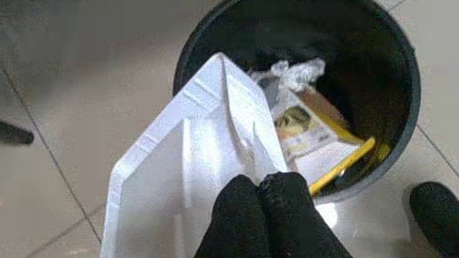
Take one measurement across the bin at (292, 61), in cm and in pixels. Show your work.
True size ≈ 24.6 cm
Edges: (217, 5), (405, 145)
Size in the image = √((405 − 217)² + (145 − 5)²) = 234 px
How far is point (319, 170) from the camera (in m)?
0.458
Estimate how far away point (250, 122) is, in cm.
15.2
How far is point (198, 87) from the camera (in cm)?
17.4
